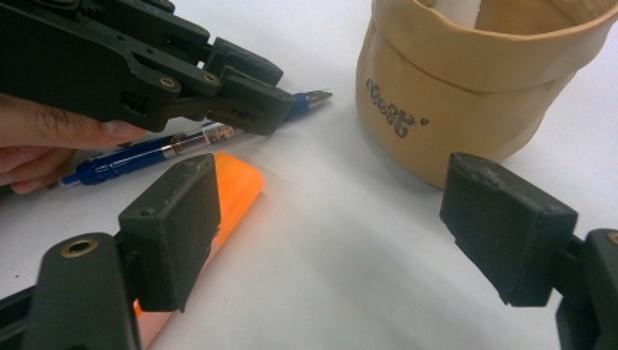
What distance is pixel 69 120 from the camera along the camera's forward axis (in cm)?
12.5

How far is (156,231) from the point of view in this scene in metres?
0.066

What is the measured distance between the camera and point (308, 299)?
0.123m

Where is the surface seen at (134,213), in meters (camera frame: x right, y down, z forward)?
(-0.037, 0.008, 0.067)

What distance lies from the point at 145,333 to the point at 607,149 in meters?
0.210

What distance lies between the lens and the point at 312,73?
0.660 ft

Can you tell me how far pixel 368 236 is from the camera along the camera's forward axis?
0.135 m

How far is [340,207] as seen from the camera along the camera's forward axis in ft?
0.475

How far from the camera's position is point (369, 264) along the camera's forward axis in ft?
0.422

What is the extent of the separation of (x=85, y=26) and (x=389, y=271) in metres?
0.141

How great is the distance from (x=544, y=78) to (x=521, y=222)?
0.052 m

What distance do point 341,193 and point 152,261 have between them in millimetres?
95

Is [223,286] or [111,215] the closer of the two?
[223,286]

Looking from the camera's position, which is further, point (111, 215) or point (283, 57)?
point (283, 57)

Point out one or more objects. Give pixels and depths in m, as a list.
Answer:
- tan holder [467, 88]: 0.098 m
- orange marker [238, 187]: 0.135 m
- pen [146, 156]: 0.163 m

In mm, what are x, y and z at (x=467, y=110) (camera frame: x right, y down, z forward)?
(53, -22, 105)

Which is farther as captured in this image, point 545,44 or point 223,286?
point 223,286

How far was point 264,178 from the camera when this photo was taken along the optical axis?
0.516ft
